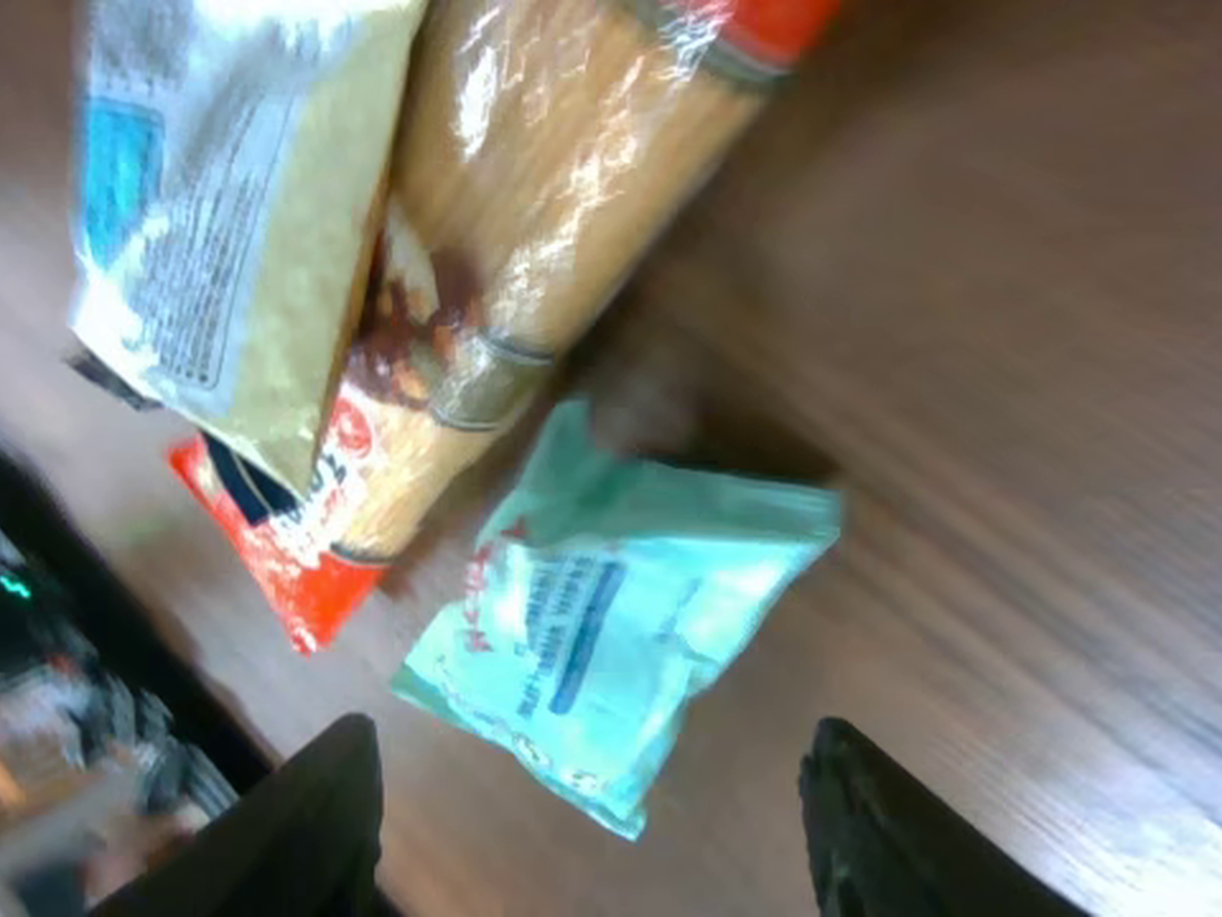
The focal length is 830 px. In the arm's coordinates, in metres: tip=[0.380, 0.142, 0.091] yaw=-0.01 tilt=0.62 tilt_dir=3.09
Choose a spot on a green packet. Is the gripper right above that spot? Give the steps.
Green packet: pixel (637, 559)
Going straight down, the gripper lands at: (874, 470)
Offset right in the image ~ -0.038 m
Offset up in the image ~ -0.019 m
Image right, in the arm's axes = (cos(yaw), sin(yaw)) = (cos(-0.01), sin(-0.01)) = (1.000, -0.010)
Image up, in the arm's axes = (-sin(yaw), cos(yaw)) = (0.010, 1.000)
Move = offset right * image right + offset up * image up = -0.038 * (1.000, -0.010) + (-0.019) * (0.010, 1.000) = (-0.038, -0.019) m
Goal = tip + move = (0.380, 0.142) + (-0.038, -0.019) = (0.342, 0.123) m
Length of the move = sqrt((-0.038)**2 + (-0.019)**2) = 0.042 m
Lined up (within 0.02 m)? 0.042 >= 0.02, so no
